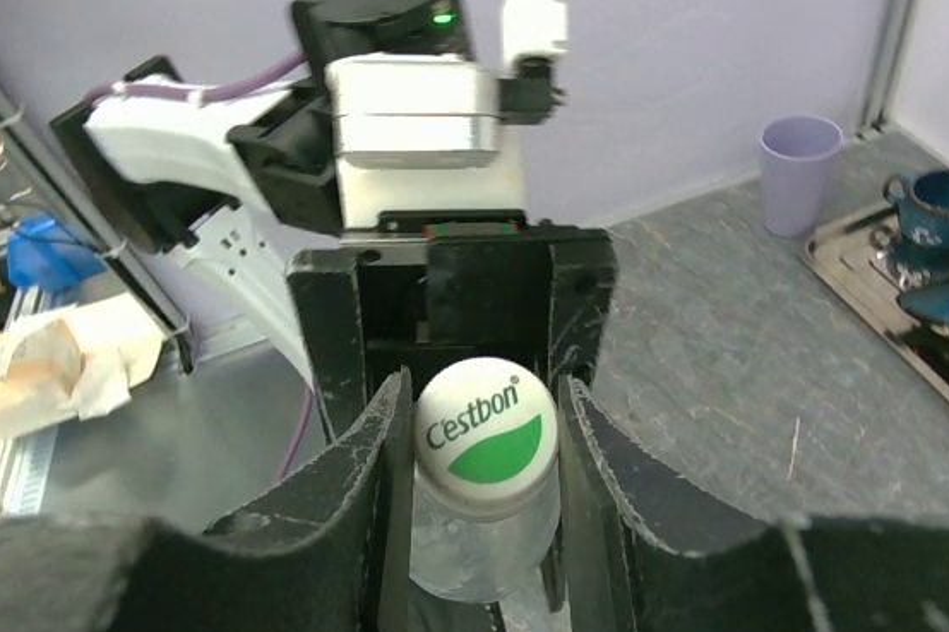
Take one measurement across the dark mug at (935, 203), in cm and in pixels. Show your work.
Real span ~ 8.8 cm
Edges: (935, 172), (935, 247)
Span in pixels = 247 - 172 = 75 px
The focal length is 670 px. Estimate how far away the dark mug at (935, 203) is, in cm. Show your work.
Distance from the camera = focal length * real span / span in pixels = 670 * 8.8 / 75 = 78.6 cm
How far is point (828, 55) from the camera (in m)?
0.893
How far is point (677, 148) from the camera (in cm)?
92.9
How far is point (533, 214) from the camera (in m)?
0.936
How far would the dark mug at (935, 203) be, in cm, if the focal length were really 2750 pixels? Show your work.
Distance from the camera = focal length * real span / span in pixels = 2750 * 8.8 / 75 = 322.7 cm
